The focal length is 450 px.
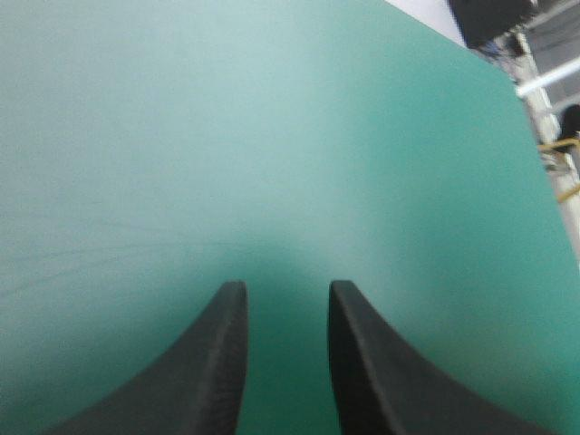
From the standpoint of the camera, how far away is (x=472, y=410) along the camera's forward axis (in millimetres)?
64

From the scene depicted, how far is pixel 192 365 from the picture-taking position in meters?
0.077

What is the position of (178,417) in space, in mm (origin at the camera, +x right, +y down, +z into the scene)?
(-15, 30, 62)

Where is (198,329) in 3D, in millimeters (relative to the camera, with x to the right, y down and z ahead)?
(-18, 27, 90)

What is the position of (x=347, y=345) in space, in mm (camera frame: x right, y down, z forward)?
(13, 31, 94)

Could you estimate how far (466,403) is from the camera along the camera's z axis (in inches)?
2.61

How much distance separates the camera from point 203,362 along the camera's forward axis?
0.078 m

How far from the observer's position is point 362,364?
8.0 centimetres

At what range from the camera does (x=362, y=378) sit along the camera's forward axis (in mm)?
80

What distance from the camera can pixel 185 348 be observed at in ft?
0.274

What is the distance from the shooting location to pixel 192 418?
0.062 metres

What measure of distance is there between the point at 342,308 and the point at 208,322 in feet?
0.095

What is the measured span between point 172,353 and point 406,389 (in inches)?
1.62

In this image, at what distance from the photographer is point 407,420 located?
0.200 ft
